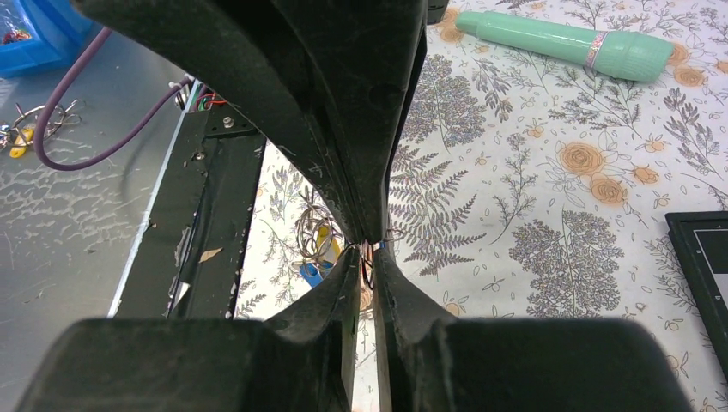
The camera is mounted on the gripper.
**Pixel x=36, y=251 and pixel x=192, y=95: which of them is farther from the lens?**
That's pixel x=192, y=95.

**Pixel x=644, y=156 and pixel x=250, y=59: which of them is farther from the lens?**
That's pixel x=644, y=156.

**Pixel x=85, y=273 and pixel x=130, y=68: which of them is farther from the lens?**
That's pixel x=130, y=68.

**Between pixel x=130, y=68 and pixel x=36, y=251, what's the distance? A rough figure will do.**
My estimate is 31cm.

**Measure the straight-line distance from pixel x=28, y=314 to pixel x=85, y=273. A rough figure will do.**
6cm

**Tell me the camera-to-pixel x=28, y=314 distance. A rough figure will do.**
Its depth is about 38cm.

